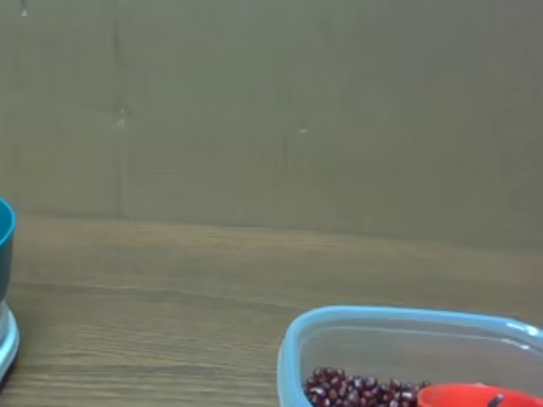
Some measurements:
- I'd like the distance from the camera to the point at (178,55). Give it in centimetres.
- 56.8 centimeters.
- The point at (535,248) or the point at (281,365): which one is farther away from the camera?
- The point at (535,248).
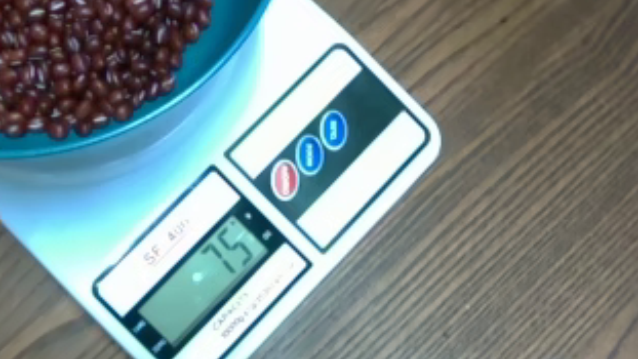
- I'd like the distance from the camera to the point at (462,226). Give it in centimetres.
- 29.6 centimeters.
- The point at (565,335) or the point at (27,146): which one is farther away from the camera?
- The point at (565,335).
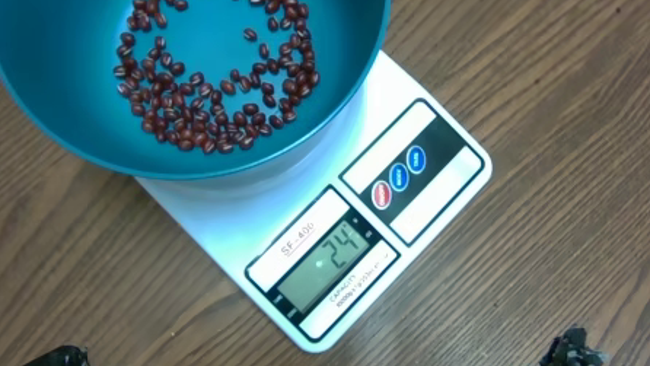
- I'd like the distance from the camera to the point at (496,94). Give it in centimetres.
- 30.1 centimeters.
